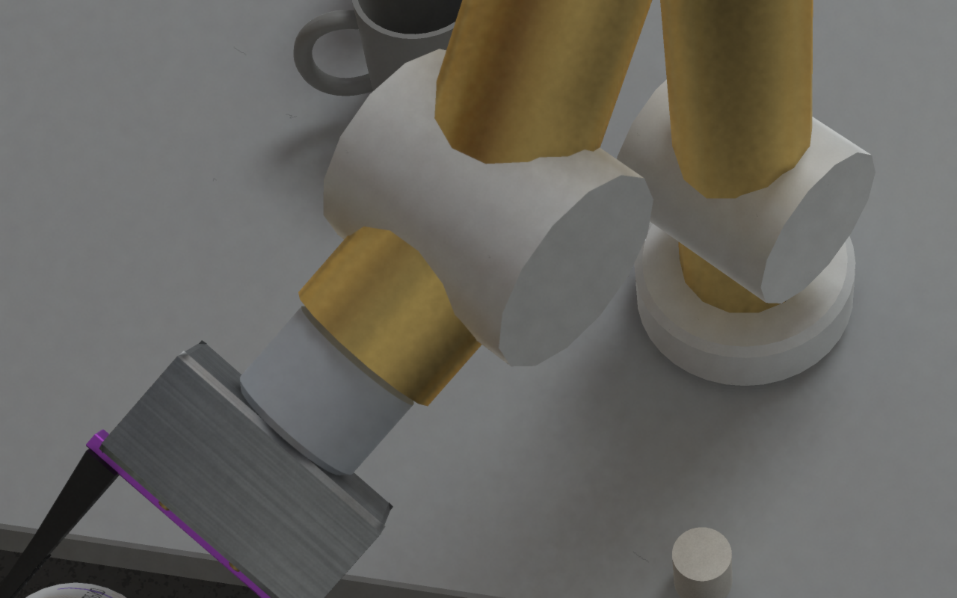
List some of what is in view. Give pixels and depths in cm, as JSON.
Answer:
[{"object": "cap", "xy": [702, 564], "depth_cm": 107.1}]

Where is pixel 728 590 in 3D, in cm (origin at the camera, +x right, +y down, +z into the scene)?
(11.7, 13.6, 109.0)

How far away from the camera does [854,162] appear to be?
3.473ft

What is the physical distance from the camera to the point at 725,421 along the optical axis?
1.14 meters

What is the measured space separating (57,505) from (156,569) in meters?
0.30

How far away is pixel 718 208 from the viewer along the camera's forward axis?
1055mm

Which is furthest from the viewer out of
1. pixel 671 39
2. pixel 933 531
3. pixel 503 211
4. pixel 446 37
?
pixel 446 37

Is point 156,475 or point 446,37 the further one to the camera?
point 446,37

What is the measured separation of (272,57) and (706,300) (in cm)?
30.6

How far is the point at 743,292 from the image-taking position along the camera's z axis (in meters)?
1.12

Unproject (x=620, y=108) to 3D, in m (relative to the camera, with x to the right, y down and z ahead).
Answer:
(0.076, -0.102, 1.249)

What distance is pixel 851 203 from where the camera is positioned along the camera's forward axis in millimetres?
1086

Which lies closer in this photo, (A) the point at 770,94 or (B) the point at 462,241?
(B) the point at 462,241

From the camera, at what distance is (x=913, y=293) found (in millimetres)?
1170

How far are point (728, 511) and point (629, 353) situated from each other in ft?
0.33

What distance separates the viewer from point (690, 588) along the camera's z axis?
107.7 centimetres

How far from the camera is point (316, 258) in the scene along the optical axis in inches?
47.95

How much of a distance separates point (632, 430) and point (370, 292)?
0.34 metres
